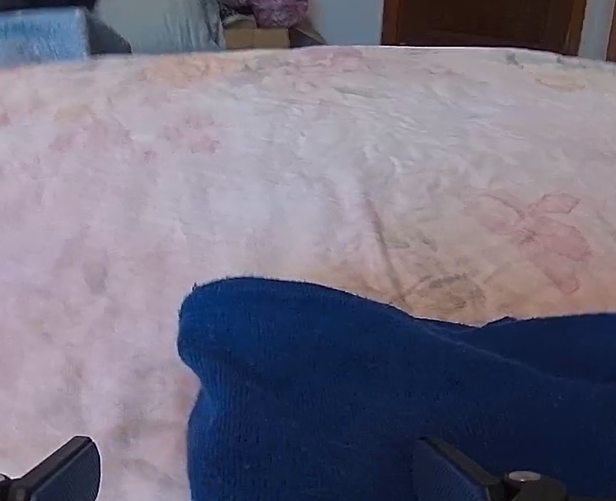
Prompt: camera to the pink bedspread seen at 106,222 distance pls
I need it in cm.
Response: 31.0 centimetres

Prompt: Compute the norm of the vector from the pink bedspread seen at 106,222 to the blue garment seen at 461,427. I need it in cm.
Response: 23.0 centimetres

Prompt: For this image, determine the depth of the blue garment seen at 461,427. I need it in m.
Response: 0.148 metres

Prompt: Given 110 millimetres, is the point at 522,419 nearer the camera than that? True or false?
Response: false

